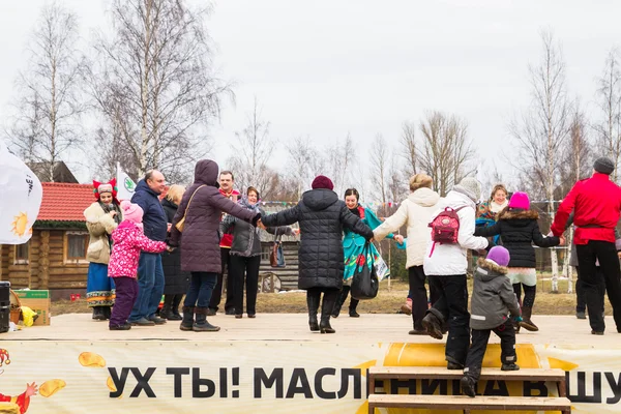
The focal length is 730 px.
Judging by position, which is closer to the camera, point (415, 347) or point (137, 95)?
point (415, 347)

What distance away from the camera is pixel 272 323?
792 centimetres

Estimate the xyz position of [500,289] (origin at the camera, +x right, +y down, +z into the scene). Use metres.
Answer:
(1.46, 0.63, 5.59)

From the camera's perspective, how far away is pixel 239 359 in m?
6.33

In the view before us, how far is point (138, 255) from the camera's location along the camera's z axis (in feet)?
23.5

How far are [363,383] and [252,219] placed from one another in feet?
6.26

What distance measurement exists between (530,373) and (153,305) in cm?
408

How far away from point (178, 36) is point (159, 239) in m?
15.1

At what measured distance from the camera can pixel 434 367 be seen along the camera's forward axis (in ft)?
19.5

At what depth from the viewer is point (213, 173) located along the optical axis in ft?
23.4

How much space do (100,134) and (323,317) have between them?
19812mm

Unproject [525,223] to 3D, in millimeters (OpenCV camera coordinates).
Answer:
(2157, 161, 7301)

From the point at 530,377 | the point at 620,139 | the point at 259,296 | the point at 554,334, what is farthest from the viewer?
the point at 620,139

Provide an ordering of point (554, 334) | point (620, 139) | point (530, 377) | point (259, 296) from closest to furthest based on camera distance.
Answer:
point (530, 377) → point (554, 334) → point (259, 296) → point (620, 139)

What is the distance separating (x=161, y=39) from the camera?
21438mm

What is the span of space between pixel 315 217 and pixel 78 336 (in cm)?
244

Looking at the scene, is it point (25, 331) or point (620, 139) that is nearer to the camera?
point (25, 331)

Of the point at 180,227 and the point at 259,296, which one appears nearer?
the point at 180,227

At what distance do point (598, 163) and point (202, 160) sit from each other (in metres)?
3.82

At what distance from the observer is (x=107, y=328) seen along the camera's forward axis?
291 inches

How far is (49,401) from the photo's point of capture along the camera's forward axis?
21.0 ft

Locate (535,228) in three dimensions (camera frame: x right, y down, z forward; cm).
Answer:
(226, 21, 729)

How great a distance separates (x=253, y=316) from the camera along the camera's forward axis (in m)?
8.64
